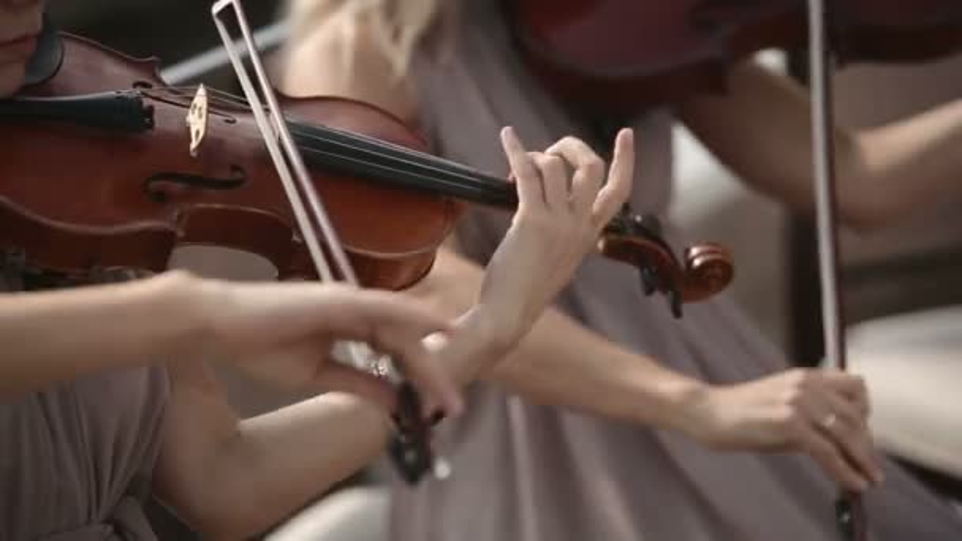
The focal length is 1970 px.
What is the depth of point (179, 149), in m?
1.105
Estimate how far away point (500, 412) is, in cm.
142.9
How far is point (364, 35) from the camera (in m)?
1.371
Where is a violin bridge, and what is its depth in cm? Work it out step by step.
Position in the image: (196, 121)
Edges: (193, 157), (201, 84)
Size in the image = sqrt((201 - 193)^2 + (157 - 84)^2) = 73 px
Real size ≈ 4.1 cm
Depth = focal length * real size / size in the image = 1970 * 4.1 / 73 = 110.6 cm
